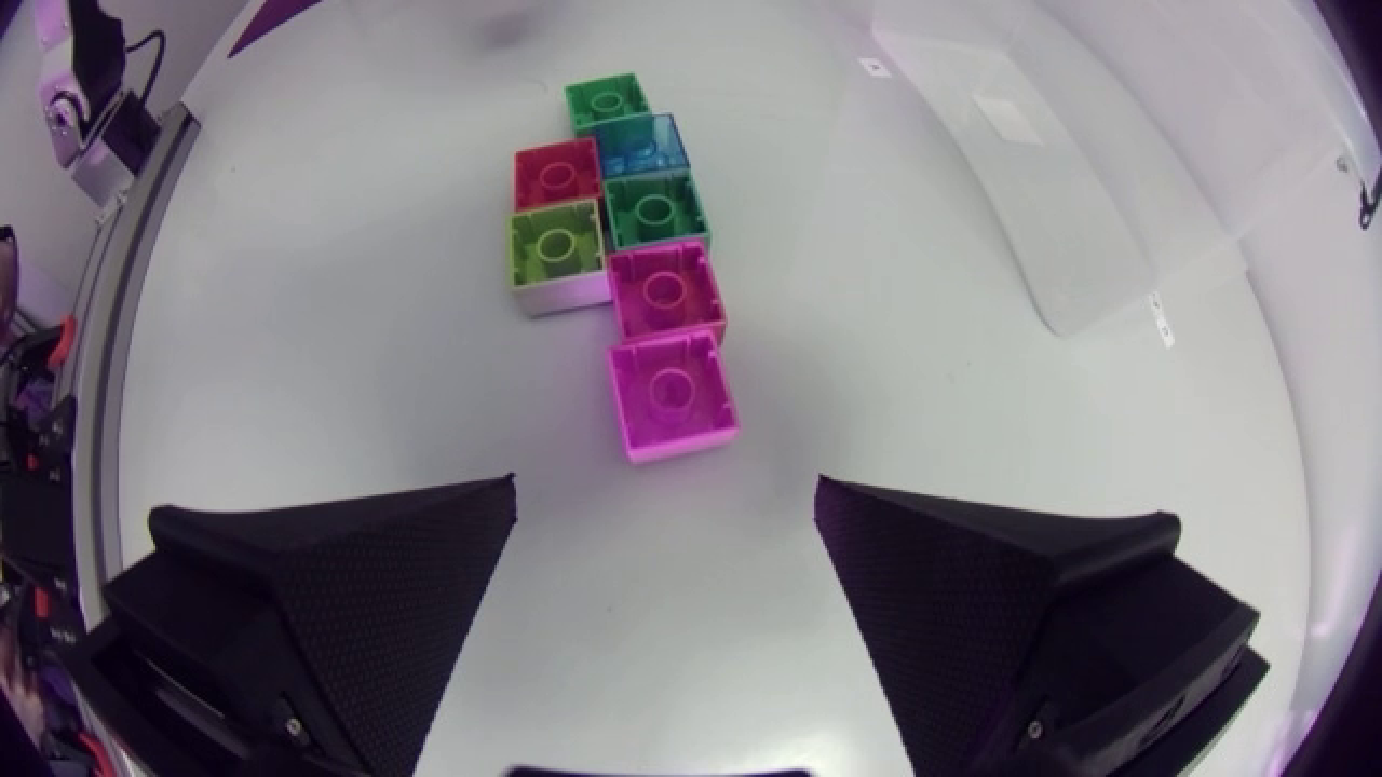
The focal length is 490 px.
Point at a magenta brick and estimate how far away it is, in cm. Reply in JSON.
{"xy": [674, 402], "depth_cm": 14.2}
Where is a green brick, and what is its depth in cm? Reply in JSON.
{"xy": [601, 100], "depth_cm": 18.6}
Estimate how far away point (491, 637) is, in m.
0.130
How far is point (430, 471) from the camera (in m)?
0.149
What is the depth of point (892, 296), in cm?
17.4
